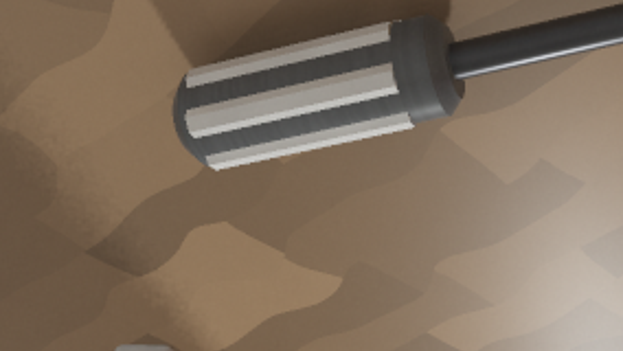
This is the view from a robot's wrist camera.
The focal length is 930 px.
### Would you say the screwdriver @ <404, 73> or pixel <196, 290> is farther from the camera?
The more distant is pixel <196, 290>.

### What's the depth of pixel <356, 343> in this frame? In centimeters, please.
It's 29.0 centimeters away.

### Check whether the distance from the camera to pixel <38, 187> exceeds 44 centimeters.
No.

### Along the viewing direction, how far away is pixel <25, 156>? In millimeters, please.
Pixel <25, 156> sits about 240 millimeters away.

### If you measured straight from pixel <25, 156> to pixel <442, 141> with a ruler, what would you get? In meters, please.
I'd say 0.101 meters.

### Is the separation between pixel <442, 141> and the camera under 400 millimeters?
Yes.

